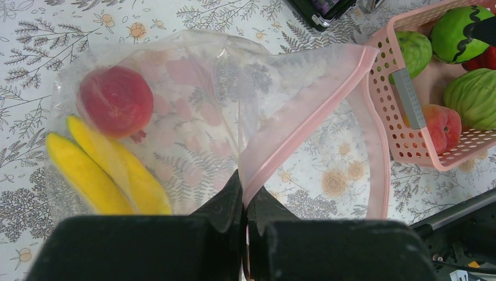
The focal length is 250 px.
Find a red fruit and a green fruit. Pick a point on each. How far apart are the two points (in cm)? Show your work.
Red fruit: pixel (114, 93), depth: about 26.2 cm
Green fruit: pixel (471, 90), depth: about 35.8 cm
Difference across the image: about 46.2 cm
Depth difference = 35.8 - 26.2 = 9.6 cm
Total distance = sqrt(difference across the image^2 + depth difference^2) = sqrt(46.2^2 + 9.6^2) = 47.2 cm
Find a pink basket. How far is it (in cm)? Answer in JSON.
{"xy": [410, 141], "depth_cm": 33.8}
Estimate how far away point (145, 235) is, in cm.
3.2
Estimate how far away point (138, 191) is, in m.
0.287
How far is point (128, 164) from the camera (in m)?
0.288
